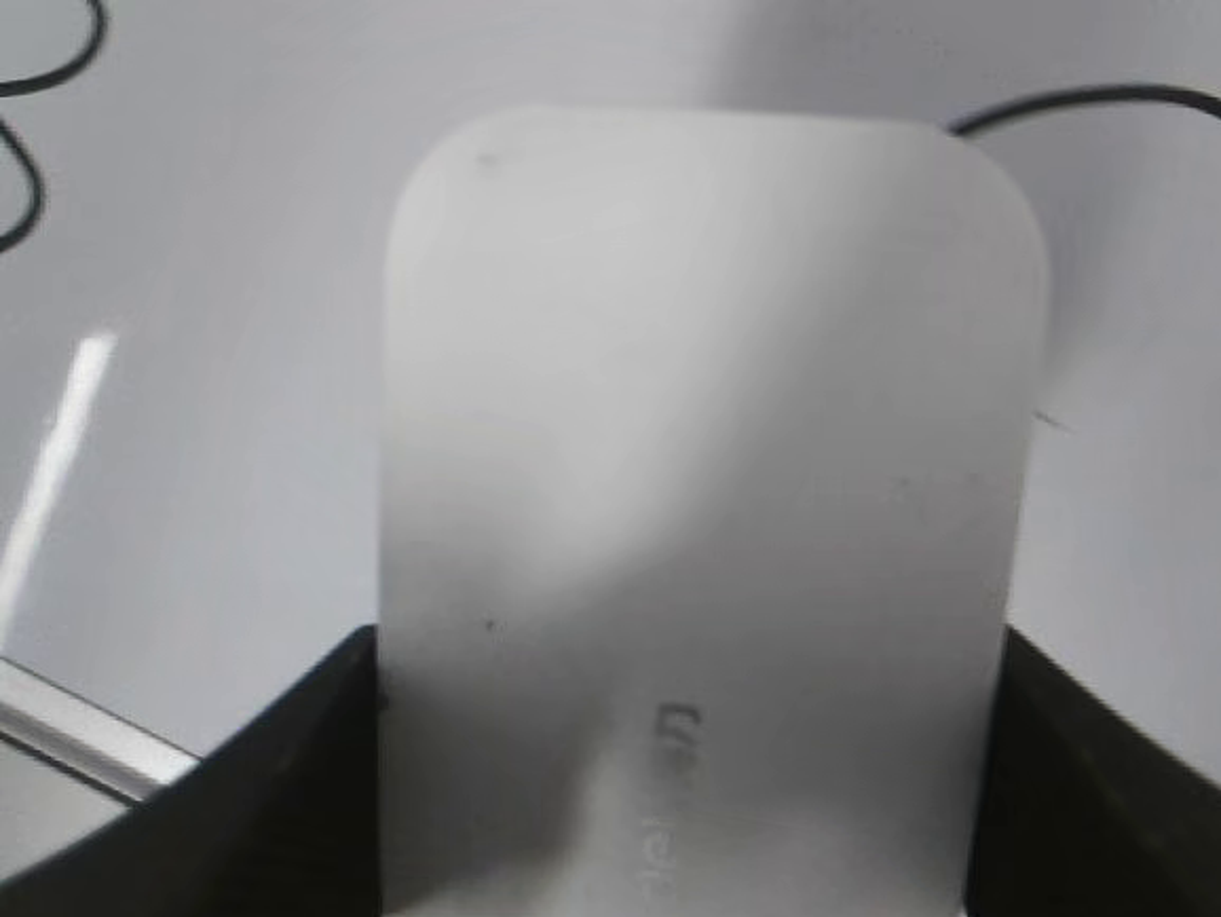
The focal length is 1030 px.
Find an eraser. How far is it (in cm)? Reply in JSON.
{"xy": [708, 531], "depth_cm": 9.8}
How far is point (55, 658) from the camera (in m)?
0.267
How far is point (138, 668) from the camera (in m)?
0.264
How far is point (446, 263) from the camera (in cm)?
9.7
